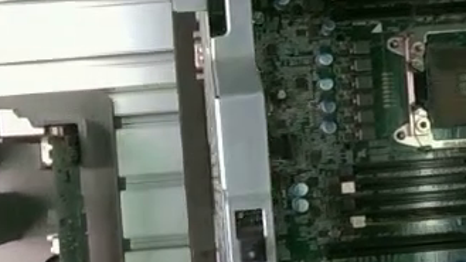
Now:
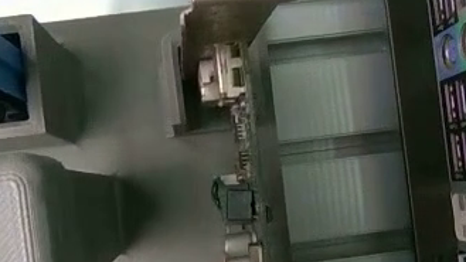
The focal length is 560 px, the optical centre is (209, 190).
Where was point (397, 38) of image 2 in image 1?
[187, 119]
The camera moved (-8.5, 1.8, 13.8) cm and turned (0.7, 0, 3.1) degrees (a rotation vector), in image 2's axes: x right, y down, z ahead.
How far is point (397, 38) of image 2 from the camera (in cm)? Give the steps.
In image 1: (187, 119)
Lens distortion: small
Corrected for the turn = (187, 119) rotated by (-0.7, 0, -3.1) degrees = (183, 127)
Parallax in x = 183 - 397 = -214 px
Pixels from centre = 183 - 209 = -26 px
Depth = (focal length * move right - pixels from centre * move ahead) / parallax = (560 * (-8.5) - (-26) * 13.8) / (-214) = (-4760 - (-358.8)) / (-214) = -4401.2 / (-214) = 20.6 cm
